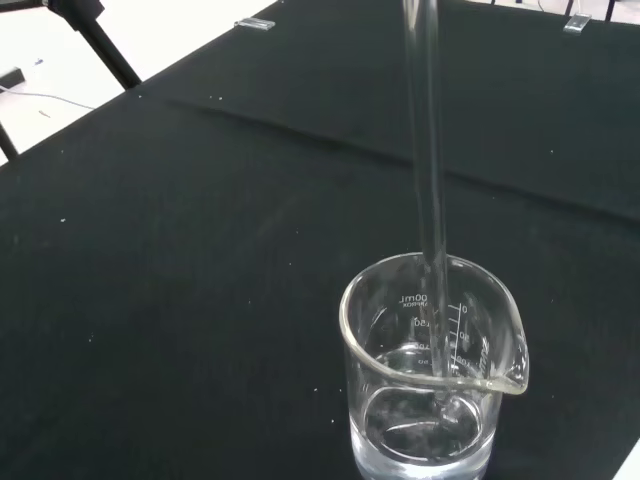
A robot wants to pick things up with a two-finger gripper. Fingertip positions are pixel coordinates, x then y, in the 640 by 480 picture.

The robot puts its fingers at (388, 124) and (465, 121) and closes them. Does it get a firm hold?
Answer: Yes

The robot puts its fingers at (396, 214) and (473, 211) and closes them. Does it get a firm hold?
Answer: No

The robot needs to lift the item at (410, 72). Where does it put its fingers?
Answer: [[399, 137], [454, 135]]

